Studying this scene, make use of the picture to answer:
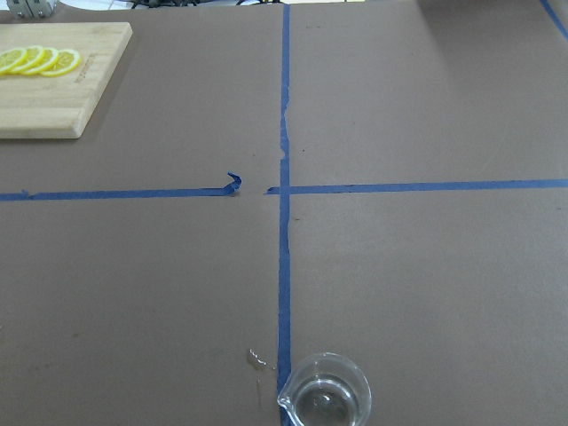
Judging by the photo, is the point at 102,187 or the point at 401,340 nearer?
the point at 401,340

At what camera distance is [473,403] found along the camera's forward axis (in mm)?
289

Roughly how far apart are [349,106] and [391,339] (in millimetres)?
289

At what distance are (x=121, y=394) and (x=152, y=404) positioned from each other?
0.025m

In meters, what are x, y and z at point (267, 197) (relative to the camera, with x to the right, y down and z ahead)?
(-0.018, -0.014, 0.412)

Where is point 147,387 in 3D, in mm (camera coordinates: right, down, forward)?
(-101, 129, 302)

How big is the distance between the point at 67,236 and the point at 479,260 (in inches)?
14.94

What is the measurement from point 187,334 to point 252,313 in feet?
0.175

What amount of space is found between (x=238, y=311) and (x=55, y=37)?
50.5cm

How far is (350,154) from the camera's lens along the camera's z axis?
1.465 feet

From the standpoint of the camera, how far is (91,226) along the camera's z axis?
0.396m

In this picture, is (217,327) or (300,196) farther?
(300,196)

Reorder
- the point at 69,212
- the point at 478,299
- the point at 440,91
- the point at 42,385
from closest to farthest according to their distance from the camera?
the point at 42,385 < the point at 478,299 < the point at 69,212 < the point at 440,91

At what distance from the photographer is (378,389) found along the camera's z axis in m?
0.297

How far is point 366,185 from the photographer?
418 mm

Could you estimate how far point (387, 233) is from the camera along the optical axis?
38.1cm

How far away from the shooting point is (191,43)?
23.61 inches

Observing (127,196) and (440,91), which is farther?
(440,91)

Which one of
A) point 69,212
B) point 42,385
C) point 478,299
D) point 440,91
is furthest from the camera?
point 440,91

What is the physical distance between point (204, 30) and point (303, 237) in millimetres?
406

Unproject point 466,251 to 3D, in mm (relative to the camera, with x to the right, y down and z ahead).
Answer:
(162, 36, 366)

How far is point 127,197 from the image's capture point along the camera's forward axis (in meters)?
0.418

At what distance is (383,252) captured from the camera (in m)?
0.368
